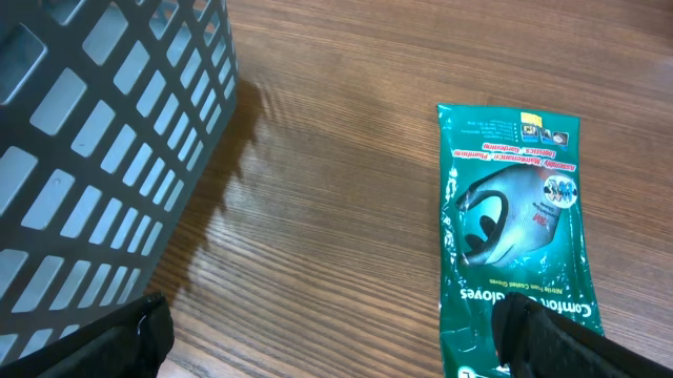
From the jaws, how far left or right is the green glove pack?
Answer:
0.155 meters right
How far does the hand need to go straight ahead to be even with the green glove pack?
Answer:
0.192 meters
